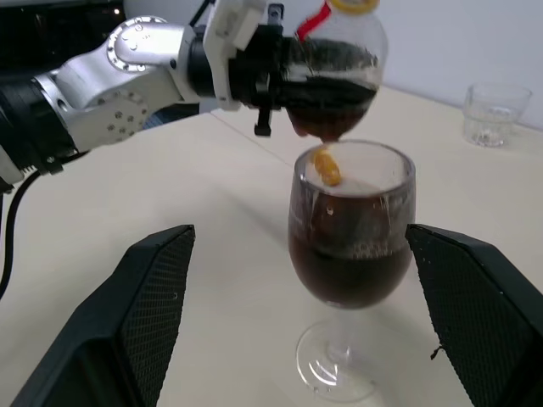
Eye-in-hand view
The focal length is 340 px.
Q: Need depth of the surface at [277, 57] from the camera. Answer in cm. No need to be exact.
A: Approximately 23cm.
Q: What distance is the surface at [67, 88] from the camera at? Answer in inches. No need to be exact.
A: Approximately 10in.
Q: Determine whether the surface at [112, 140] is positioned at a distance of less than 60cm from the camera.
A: Yes.
